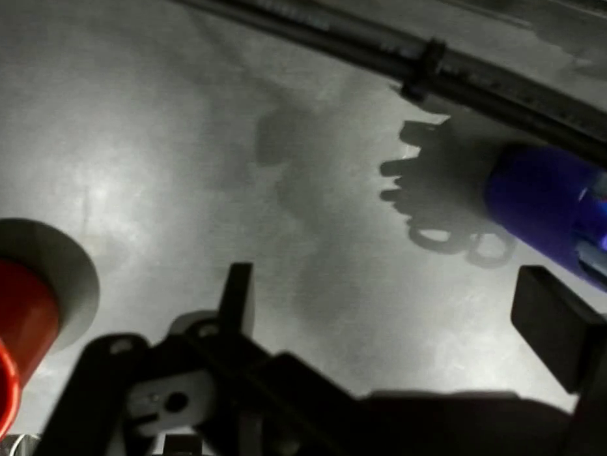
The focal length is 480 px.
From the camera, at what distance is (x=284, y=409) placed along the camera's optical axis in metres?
0.082

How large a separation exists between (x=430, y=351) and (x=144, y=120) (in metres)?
0.252

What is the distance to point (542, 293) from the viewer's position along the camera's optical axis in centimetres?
14.3

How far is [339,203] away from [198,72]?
118mm

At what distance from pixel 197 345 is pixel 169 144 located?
0.203 m

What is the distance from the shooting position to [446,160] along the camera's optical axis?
318 mm

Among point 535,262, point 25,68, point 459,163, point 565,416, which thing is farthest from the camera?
point 535,262

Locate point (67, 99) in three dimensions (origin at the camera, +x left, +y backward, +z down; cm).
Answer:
(13.5, -27.2, -7.3)

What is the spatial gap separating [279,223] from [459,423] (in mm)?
229

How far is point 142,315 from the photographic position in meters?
0.310

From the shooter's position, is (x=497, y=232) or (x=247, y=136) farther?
(x=497, y=232)

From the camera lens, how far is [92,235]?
0.293m

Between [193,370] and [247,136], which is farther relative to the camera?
[247,136]

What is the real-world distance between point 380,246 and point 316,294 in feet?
0.178

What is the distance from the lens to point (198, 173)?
294 mm

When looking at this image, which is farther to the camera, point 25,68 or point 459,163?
point 459,163

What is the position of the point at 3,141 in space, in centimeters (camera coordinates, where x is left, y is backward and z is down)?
(17.1, -27.2, -4.9)

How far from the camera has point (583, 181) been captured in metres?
0.236

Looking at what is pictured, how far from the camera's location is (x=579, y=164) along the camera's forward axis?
24.7cm

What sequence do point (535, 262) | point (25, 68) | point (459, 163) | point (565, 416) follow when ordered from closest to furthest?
1. point (565, 416)
2. point (25, 68)
3. point (459, 163)
4. point (535, 262)

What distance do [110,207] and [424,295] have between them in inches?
8.56

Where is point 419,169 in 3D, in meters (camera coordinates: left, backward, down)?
(-0.076, -0.316, -0.039)

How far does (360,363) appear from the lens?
1.128 ft
